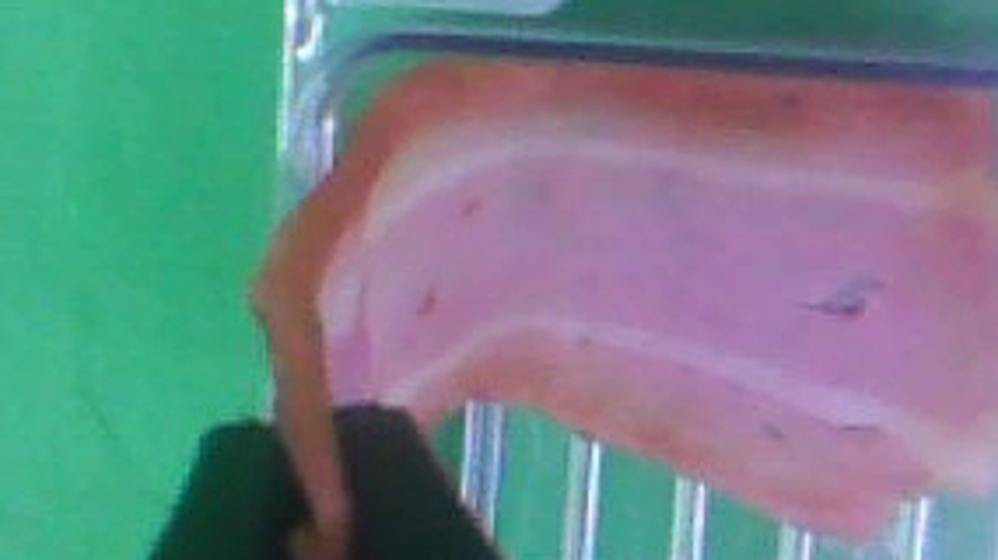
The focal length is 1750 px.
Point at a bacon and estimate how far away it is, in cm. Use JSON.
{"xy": [667, 309], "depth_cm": 17.3}
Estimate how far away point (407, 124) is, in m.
0.17
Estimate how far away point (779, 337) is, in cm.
17.2
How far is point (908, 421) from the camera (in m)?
0.17
